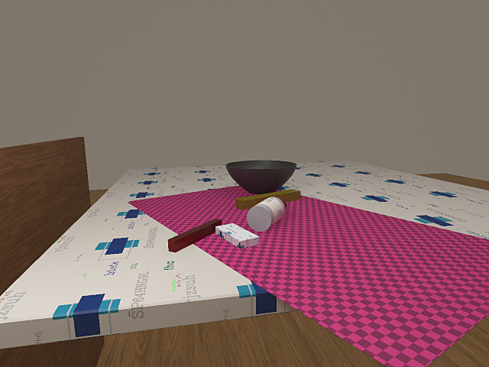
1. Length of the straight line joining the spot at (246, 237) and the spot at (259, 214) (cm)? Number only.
6.7
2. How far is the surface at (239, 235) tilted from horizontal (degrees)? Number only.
1
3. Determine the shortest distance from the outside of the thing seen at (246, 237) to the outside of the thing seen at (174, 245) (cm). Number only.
0.4
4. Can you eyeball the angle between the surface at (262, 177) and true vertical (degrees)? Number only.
29
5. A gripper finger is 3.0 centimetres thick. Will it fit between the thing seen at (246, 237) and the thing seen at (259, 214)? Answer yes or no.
No.
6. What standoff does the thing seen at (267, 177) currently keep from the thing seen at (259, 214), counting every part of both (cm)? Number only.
13.3
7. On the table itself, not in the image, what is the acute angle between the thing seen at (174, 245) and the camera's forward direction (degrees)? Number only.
30
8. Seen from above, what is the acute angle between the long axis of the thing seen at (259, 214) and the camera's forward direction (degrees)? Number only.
25
